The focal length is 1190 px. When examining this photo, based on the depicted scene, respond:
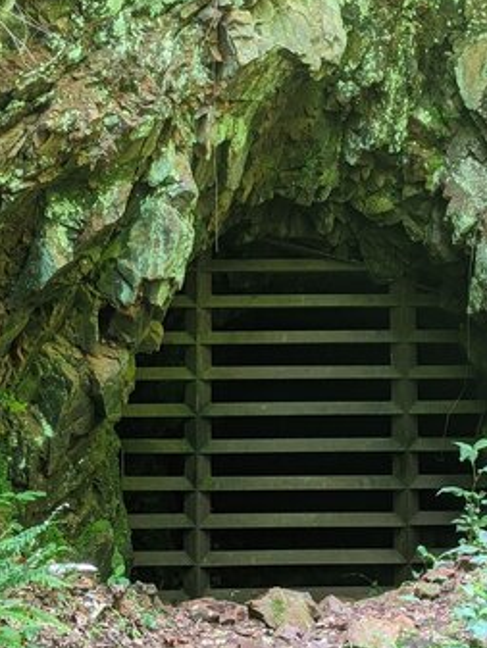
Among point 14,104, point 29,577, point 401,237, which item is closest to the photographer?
point 29,577

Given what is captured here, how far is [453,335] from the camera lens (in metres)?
6.78

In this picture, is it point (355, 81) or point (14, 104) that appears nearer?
point (14, 104)

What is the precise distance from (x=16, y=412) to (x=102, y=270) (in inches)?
28.7

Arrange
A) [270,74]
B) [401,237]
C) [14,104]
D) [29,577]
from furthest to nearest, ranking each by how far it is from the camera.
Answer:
[401,237], [270,74], [14,104], [29,577]

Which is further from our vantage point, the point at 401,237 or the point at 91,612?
the point at 401,237

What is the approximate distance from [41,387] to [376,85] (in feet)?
7.54

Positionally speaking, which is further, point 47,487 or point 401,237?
point 401,237

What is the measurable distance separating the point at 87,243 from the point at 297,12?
1.50 meters

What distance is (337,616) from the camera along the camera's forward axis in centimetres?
528

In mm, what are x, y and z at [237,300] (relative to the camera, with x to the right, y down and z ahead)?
(-32, -132, 6789)

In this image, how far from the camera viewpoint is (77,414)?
5.54 meters

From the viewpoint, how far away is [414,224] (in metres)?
6.49

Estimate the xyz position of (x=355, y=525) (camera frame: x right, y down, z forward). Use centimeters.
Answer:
(62, 112, 667)

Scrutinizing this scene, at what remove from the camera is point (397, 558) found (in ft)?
22.2

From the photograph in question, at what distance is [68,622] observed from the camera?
14.6 feet

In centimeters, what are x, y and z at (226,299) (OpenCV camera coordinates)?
(-10, -14, 678)

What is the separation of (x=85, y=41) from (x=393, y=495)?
339cm

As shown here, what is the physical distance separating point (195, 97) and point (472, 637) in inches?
105

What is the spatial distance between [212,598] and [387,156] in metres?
2.49

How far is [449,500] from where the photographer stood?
7075 mm

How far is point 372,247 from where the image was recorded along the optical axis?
22.3 ft

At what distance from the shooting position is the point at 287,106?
606cm
